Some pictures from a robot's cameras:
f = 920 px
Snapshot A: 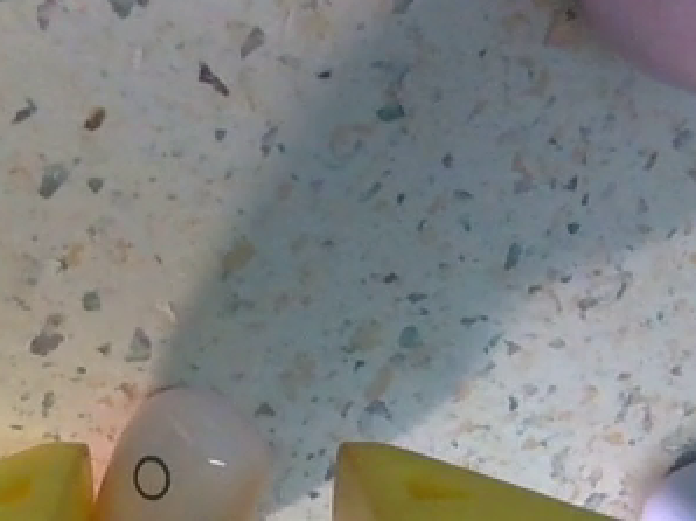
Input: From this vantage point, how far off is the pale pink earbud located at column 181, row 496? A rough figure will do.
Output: Roughly 9 centimeters from the viewpoint.
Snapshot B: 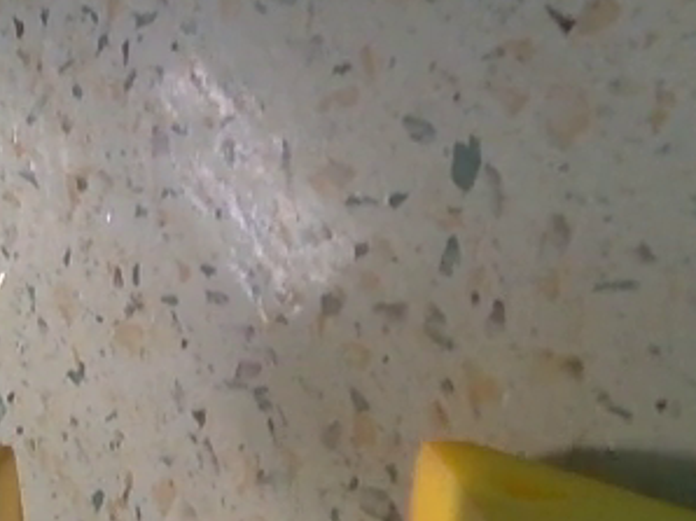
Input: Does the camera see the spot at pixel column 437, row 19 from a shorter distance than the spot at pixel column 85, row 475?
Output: Yep.
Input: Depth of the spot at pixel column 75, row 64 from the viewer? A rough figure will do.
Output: Looks like 11 centimeters.
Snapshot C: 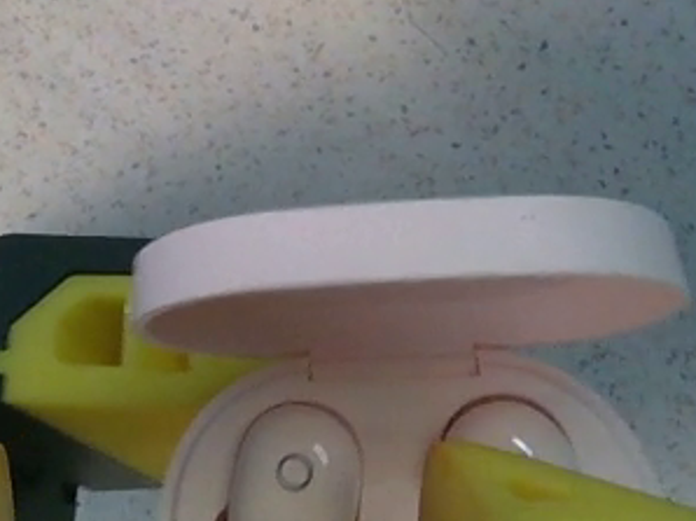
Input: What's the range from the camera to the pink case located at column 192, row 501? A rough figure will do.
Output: It's 11 centimeters away.
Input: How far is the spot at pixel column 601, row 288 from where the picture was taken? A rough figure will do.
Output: Approximately 9 centimeters.
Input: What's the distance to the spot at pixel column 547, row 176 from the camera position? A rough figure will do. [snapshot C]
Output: 34 centimeters or so.
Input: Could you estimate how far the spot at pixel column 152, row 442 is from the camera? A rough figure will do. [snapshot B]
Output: Roughly 12 centimeters from the viewpoint.
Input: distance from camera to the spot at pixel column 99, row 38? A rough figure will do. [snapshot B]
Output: I'd estimate 11 centimeters.
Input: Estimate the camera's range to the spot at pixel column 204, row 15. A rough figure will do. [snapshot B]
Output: Looks like 10 centimeters.
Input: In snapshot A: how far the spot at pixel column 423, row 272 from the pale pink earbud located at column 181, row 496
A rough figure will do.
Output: roughly 4 centimeters
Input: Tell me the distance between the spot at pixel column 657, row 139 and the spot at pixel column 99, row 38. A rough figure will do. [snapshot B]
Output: Best guess: 7 centimeters.
